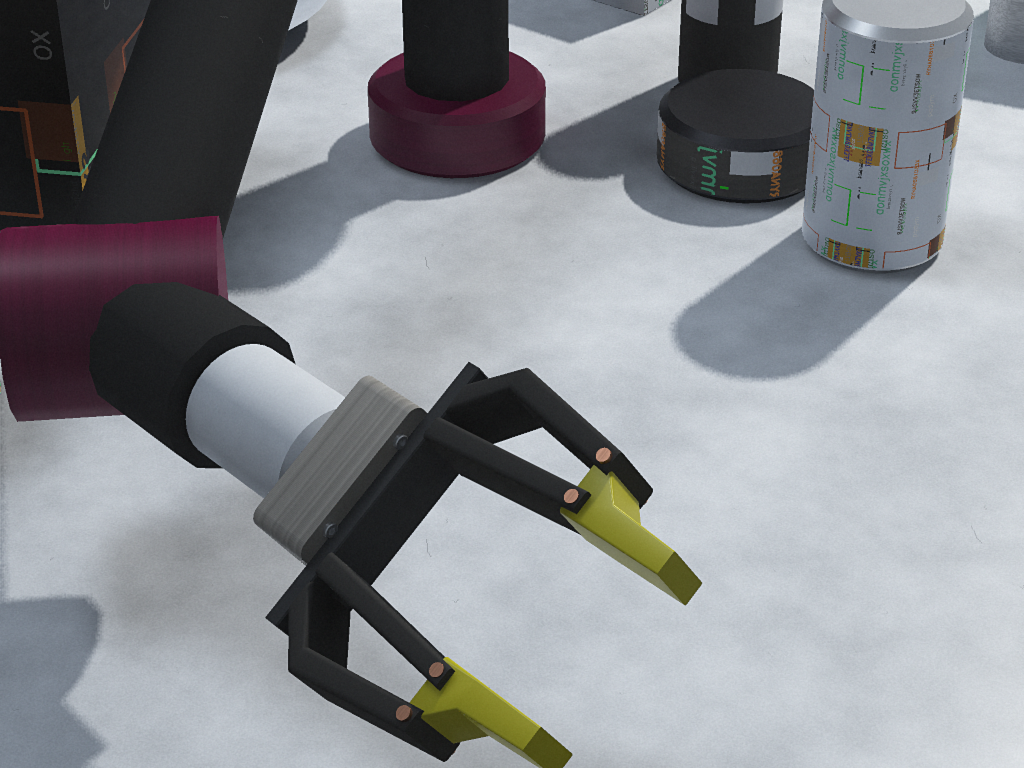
Operator: the depth at the can at (736, 135)?
Robot: 97.6 centimeters
Operator: Is the distance from the camera to point (1010, 30) smaller than the distance from the camera to point (273, 426)? Reply YES or NO.
Robot: NO
Operator: Please compute the straight-line distance between point (273, 426) and the can at (736, 135).
Robot: 40.9 centimeters
Operator: how far away is point (574, 82) from the camera in this shot
Robot: 110.3 centimeters
Operator: Can you tell me which is farther away, point (814, 232) or point (763, 704)?
Robot: point (814, 232)
Operator: Depth of point (179, 394) from the viewer?
Robot: 66.1 centimeters
Operator: Find the real distance, not the image one, between point (814, 232) and point (1010, 30).
Robot: 24.9 centimeters
